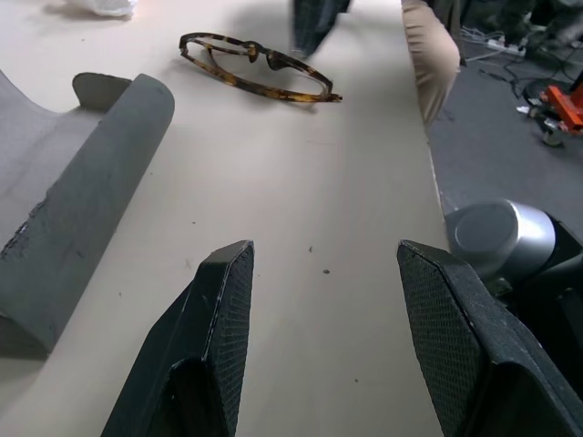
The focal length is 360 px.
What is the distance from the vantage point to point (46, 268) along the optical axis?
0.392 ft

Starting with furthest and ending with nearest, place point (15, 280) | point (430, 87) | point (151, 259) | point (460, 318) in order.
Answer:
point (430, 87) > point (151, 259) > point (15, 280) > point (460, 318)

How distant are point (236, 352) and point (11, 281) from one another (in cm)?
7.8

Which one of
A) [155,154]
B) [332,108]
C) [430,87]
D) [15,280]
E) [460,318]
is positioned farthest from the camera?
[430,87]

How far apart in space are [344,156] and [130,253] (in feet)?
0.42

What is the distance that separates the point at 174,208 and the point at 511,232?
0.30 m

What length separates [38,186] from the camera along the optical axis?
0.586 ft

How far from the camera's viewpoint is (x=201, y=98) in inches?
9.74

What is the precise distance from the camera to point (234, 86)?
0.855ft

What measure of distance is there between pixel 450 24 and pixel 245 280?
1208mm

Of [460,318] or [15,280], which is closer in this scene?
[460,318]

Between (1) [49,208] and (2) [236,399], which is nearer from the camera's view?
(2) [236,399]

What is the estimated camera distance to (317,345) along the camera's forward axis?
0.14 metres

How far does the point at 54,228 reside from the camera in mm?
124

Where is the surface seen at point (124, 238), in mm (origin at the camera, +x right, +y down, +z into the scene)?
(-78, 8, 166)

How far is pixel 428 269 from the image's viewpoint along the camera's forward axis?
0.08 meters

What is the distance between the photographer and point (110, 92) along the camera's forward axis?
207 mm

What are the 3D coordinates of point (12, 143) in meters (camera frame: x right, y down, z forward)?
(-0.155, -0.043, 0.196)

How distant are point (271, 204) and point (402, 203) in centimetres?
6.9

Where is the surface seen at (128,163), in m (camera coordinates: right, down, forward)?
(-0.077, -0.027, 0.169)

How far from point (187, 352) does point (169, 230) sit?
117mm

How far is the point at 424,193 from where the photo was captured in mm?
198

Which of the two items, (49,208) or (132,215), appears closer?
(49,208)
